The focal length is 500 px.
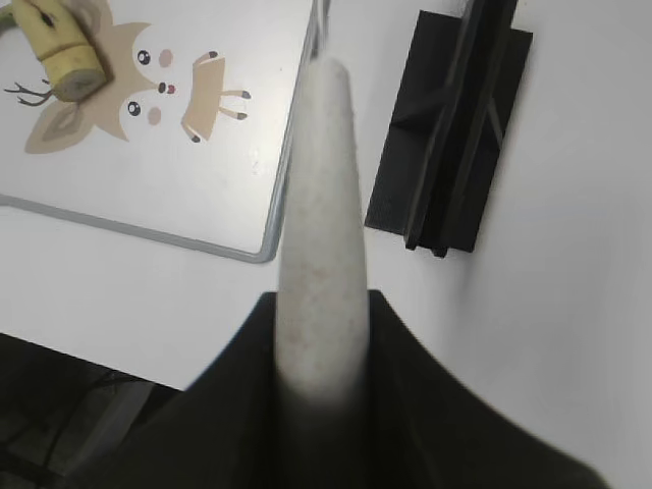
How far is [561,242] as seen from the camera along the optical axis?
35.9cm

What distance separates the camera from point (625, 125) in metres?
0.349

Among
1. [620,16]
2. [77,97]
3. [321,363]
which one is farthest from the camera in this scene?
[77,97]

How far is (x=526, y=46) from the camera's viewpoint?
35.2 cm

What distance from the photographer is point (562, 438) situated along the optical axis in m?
0.364

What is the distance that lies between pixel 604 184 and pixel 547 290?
0.084 meters

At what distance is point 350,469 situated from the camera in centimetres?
8.8

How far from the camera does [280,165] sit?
38.6 centimetres

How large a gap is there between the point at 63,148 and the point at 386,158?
10.38 inches

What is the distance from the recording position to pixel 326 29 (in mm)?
378

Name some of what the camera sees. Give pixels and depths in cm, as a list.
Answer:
- black knife stand (448, 133): 27.5 cm

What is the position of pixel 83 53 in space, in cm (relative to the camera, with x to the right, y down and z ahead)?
(-18.3, -12.9, 37.6)

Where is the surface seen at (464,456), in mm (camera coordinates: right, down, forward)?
(16, 27, 59)

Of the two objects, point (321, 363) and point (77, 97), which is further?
point (77, 97)

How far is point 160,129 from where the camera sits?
0.398 m

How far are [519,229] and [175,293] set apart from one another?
270mm

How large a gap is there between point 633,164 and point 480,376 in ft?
0.604
